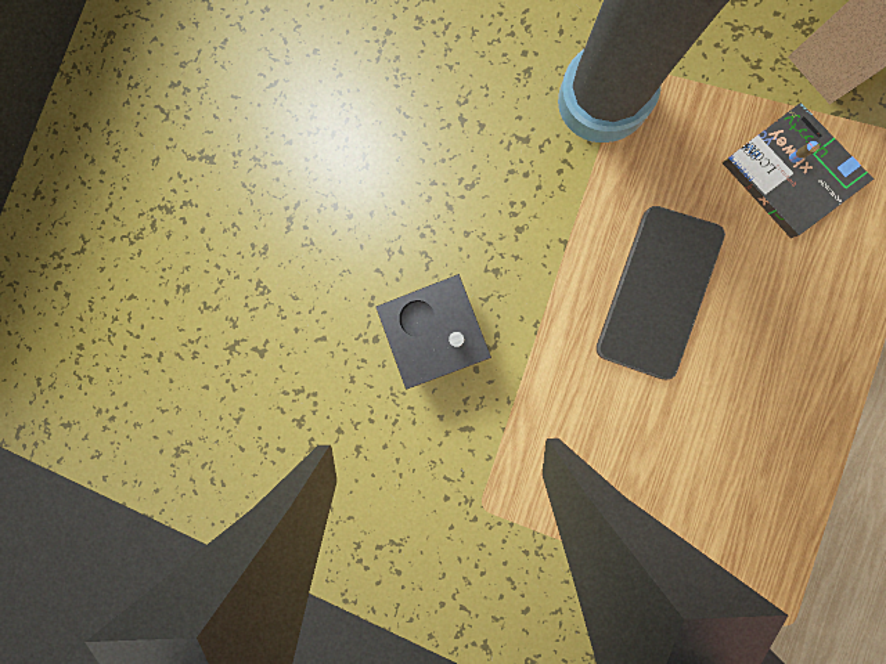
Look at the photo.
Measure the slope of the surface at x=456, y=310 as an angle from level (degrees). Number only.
0
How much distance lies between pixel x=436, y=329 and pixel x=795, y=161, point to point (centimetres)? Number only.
36
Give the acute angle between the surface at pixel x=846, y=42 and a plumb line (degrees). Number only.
0
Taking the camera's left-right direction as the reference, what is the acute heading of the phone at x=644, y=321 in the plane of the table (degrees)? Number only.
70
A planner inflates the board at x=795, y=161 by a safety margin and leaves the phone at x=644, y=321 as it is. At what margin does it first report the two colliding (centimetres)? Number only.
4
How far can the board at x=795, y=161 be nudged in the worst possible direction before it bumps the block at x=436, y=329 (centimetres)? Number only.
28
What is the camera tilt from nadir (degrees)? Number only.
5
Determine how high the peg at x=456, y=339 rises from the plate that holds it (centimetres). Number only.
2
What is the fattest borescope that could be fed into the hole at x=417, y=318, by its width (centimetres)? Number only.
3
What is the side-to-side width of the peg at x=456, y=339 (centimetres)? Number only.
1
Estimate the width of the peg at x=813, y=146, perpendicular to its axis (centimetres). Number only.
1
